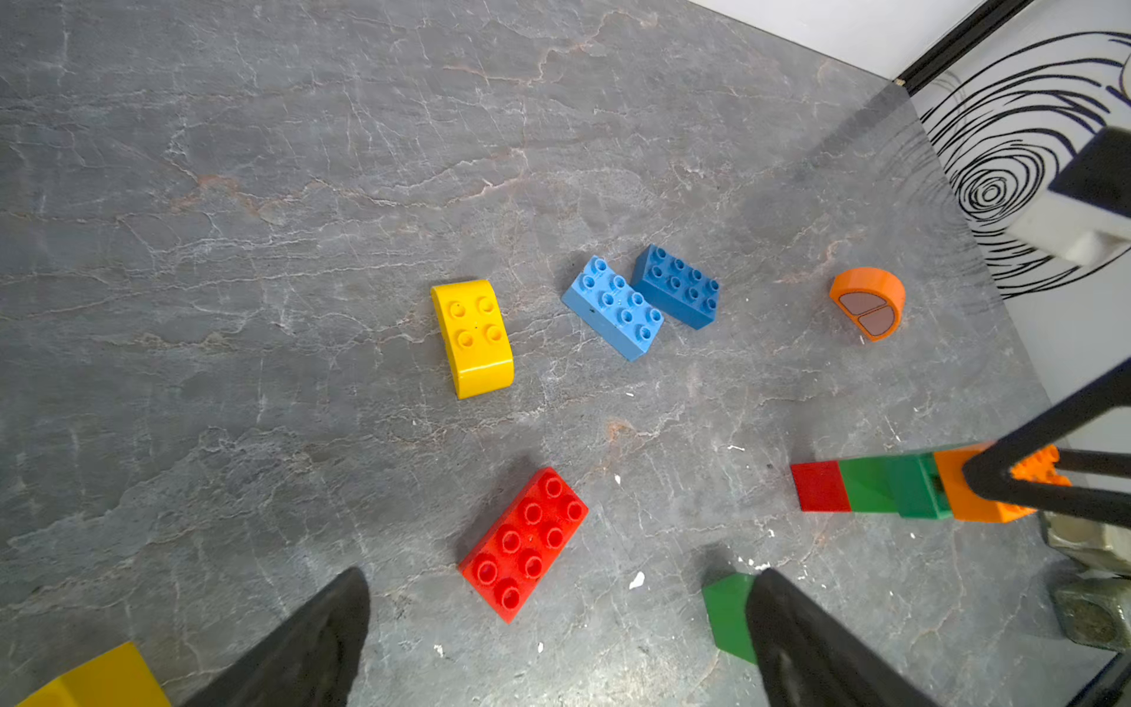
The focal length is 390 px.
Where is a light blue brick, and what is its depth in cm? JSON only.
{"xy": [607, 303], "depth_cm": 25.7}
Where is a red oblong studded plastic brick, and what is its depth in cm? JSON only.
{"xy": [504, 565], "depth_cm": 18.9}
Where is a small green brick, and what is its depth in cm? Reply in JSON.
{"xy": [724, 595], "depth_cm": 23.0}
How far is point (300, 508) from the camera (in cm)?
18.0
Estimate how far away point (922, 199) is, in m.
0.525
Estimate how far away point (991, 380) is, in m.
0.457
